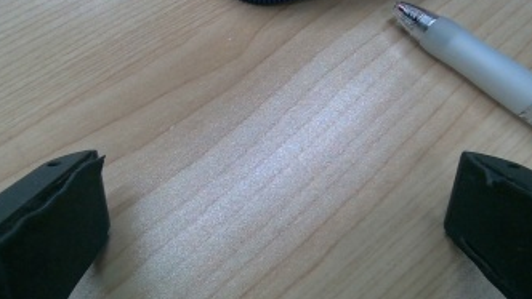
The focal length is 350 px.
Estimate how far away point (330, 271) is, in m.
0.093
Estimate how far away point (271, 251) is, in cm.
9.5
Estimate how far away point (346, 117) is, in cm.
11.1
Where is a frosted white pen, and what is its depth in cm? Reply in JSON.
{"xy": [519, 90], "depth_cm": 10.6}
